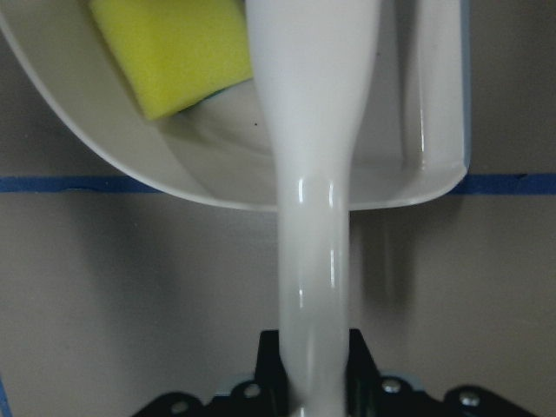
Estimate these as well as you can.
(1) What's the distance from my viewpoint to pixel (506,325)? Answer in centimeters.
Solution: 20.4
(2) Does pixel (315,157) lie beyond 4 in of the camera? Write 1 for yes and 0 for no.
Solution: 1
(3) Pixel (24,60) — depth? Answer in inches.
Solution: 5.5
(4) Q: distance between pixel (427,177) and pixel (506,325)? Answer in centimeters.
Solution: 9.1
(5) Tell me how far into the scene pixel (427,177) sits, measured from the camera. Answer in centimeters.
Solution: 18.1
